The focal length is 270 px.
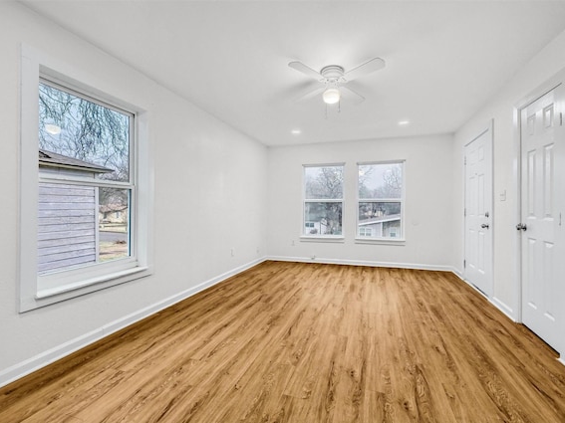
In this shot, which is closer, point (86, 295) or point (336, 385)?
point (336, 385)

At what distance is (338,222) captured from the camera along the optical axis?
5758 millimetres

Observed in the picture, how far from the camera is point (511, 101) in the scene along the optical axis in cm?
286

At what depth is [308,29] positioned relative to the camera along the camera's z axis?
2.07 meters

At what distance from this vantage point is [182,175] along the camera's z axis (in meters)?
3.42

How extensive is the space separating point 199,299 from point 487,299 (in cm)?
364

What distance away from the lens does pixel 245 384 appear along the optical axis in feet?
5.73

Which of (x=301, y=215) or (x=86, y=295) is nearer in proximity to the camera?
(x=86, y=295)

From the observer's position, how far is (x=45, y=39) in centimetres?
200

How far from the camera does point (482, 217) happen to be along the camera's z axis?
11.8 feet

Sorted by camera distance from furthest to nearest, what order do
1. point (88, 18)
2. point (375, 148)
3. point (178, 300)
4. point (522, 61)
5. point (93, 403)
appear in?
point (375, 148)
point (178, 300)
point (522, 61)
point (88, 18)
point (93, 403)

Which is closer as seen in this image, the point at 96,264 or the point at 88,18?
the point at 88,18

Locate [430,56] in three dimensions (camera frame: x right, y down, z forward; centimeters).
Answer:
(135, -141, 241)

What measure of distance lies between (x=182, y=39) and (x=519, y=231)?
3.63 meters

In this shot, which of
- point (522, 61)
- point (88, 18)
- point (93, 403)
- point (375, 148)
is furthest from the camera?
point (375, 148)

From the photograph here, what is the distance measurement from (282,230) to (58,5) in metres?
4.78

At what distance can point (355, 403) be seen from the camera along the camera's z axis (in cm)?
156

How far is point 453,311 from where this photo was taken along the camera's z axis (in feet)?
9.85

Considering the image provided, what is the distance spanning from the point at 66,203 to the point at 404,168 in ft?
17.2

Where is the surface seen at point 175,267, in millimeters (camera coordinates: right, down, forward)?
(-1308, 686, 3301)

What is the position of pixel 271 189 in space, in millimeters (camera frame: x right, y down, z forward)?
(-247, -501, 6113)

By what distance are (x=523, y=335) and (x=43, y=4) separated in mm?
4631

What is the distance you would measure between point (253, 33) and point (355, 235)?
4.28 metres
